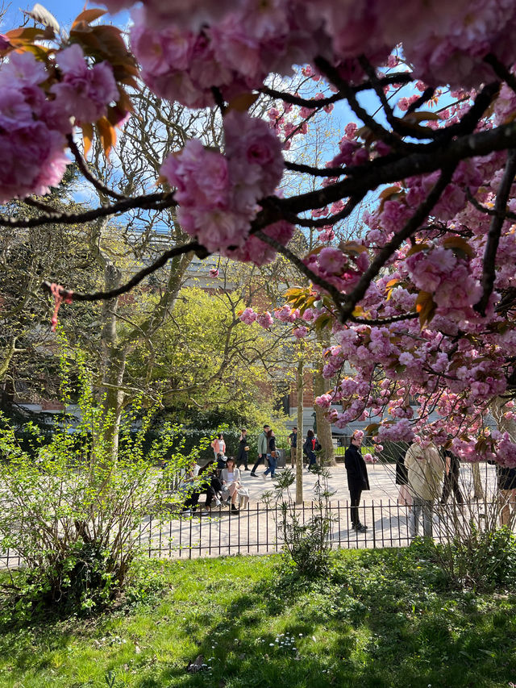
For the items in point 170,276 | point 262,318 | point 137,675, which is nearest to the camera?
point 137,675

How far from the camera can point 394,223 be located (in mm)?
1676

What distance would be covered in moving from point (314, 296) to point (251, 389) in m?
14.2

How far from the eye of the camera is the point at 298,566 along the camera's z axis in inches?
234

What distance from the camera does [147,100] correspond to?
22.6 feet

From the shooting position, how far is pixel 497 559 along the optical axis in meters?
5.54

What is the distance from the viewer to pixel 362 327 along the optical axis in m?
3.37

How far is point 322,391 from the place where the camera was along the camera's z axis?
17.8m

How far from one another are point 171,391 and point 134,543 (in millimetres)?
3198

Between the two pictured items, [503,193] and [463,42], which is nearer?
[463,42]

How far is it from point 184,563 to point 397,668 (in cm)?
339

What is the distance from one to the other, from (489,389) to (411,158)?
2.54m

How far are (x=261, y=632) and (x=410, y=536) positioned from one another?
344 centimetres

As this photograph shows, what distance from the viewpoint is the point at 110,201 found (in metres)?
8.30

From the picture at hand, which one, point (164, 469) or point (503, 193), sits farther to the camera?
point (164, 469)

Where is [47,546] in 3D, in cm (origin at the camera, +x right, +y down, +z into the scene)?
(-202, 194, 487)

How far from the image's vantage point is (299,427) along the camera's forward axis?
11.2 meters

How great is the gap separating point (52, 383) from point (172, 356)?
218 inches

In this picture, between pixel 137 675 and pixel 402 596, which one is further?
pixel 402 596

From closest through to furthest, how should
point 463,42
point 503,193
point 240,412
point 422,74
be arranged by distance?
point 463,42
point 422,74
point 503,193
point 240,412

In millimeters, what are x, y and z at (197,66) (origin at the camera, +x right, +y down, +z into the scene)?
(-113, -513, 938)

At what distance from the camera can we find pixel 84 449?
5.16 m

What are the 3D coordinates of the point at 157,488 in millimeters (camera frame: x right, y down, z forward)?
(-1040, 1496, 5254)
